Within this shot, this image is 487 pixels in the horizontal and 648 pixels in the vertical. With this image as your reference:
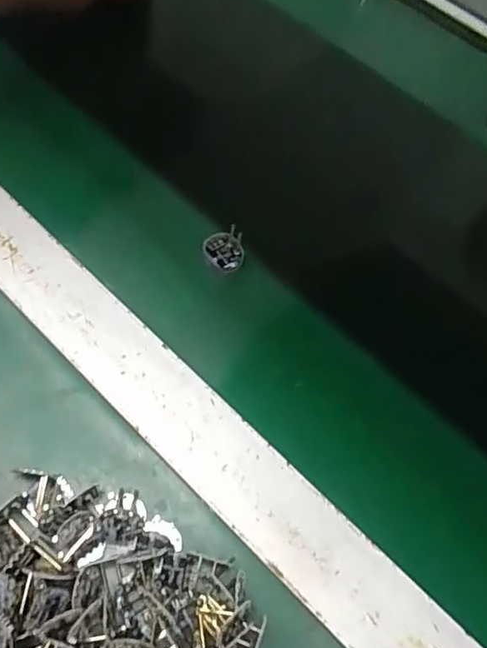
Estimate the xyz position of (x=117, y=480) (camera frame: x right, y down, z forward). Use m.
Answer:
(-0.071, 0.088, 0.289)

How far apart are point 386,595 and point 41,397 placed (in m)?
0.22

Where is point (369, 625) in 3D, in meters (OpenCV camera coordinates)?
(0.064, 0.154, 0.269)

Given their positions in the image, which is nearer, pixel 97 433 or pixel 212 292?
pixel 97 433

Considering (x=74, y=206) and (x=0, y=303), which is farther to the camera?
(x=74, y=206)

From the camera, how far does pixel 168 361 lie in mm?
323

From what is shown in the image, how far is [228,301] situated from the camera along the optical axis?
357 mm

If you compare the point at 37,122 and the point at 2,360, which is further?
the point at 37,122

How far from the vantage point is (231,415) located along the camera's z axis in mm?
311

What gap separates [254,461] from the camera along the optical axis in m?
0.30

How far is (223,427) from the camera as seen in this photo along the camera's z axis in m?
0.31

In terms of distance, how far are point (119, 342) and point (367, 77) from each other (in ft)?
1.33

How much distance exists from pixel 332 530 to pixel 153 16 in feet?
1.54

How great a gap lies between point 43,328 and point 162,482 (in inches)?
4.75

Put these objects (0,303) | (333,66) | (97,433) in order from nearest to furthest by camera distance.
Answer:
(97,433), (0,303), (333,66)

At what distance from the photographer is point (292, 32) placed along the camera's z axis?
52.7cm

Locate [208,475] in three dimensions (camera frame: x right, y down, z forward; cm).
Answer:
(-2.0, 8.5, 29.4)

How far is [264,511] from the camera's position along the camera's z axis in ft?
0.95

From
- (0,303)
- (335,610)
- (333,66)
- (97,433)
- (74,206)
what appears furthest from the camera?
(333,66)

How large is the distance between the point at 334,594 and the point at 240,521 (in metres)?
0.06

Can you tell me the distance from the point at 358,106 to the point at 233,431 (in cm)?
42.8

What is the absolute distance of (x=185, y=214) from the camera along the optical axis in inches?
14.99

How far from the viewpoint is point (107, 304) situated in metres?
0.34
